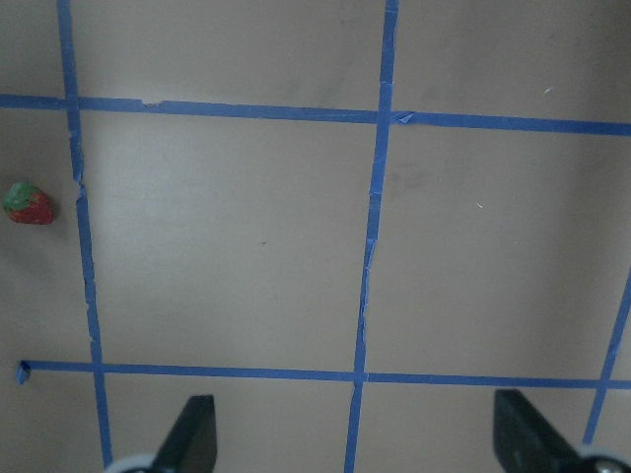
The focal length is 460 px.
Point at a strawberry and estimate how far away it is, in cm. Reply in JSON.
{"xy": [27, 204], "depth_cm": 34.8}
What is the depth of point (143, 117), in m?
0.36
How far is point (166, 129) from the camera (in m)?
0.36
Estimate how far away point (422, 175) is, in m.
0.37
